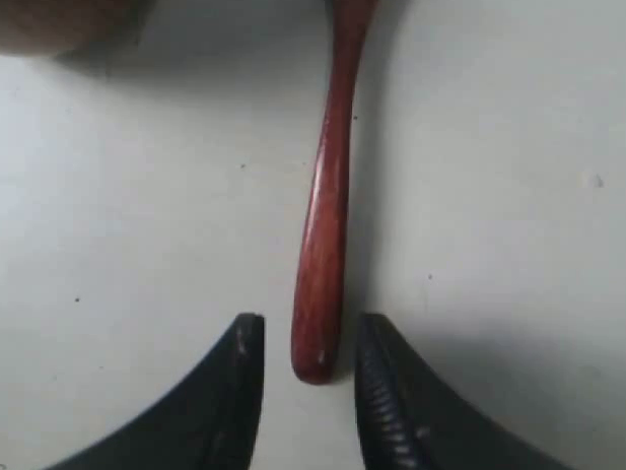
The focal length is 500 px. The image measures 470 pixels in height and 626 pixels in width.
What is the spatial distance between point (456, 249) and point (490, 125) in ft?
0.13

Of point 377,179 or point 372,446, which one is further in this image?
point 377,179

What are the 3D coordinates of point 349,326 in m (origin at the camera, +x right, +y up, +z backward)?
(0.011, -0.028, -0.156)

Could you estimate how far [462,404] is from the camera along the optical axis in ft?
0.26

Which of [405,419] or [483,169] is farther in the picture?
[483,169]

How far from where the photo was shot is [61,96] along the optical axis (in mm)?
160

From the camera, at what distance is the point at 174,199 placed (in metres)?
0.16

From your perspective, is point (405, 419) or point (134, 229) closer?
point (405, 419)

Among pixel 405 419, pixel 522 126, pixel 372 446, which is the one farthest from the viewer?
pixel 522 126

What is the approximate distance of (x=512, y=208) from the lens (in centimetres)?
15.3

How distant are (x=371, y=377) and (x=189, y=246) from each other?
0.266ft

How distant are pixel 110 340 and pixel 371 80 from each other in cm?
11.6

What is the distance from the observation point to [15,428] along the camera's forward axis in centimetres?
16.2

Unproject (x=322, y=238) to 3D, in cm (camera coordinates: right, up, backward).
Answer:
(0.3, -0.1, -14.8)

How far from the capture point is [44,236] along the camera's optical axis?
0.528 feet

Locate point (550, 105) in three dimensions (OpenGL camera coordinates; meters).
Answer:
(0.072, 0.040, -0.152)

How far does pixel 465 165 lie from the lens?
0.15 metres

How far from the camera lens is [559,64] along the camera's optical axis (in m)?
0.15

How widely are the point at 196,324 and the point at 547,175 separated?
0.12m

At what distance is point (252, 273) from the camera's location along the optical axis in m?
0.16

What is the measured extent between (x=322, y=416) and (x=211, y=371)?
77 millimetres

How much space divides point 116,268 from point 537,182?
133 millimetres

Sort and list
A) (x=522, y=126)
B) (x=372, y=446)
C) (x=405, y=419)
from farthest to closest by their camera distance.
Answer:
1. (x=522, y=126)
2. (x=372, y=446)
3. (x=405, y=419)
